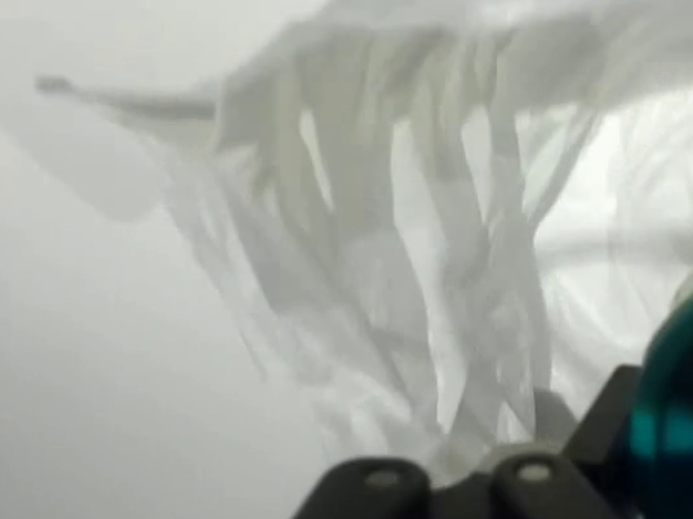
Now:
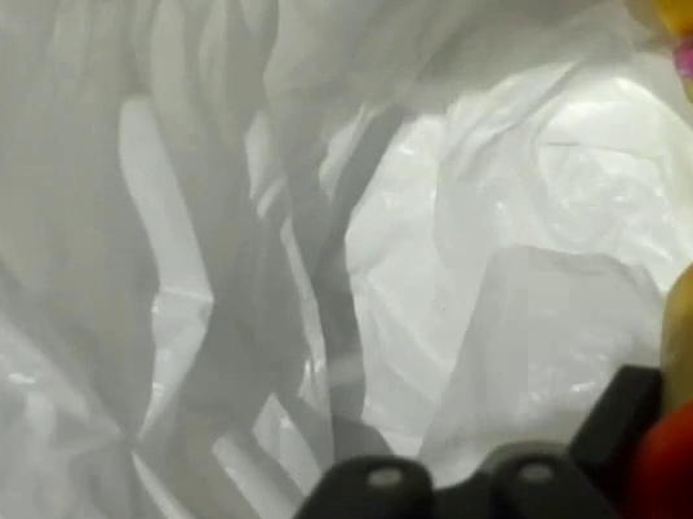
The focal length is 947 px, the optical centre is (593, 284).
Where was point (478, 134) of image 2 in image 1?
[655, 155]
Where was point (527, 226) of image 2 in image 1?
out of view
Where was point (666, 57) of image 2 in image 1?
out of view
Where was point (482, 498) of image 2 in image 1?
on the gripper
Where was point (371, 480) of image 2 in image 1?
on the gripper
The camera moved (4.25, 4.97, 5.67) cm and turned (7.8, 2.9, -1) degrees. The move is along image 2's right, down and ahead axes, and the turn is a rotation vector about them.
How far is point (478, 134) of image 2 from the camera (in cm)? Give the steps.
In image 1: (655, 155)
Lens distortion: small
Without the rotation = (655, 155) rotated by (-7.8, -2.9, 1) degrees = (608, 286)
Disparity in y = 286 - 134 = 152 px
Pixels from centre = 286 - 284 = 2 px
Depth = (focal length * move down - pixels from centre * move ahead) / disparity = (947 * 4.97 - 2 * 5.67) / 152 = (4706.59 - 11.34) / 152 = 4695.25 / 152 = 30.9 cm
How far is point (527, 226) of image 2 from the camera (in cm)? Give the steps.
In image 1: out of view, so can't triangulate
Depth by eye: about 31.5 cm
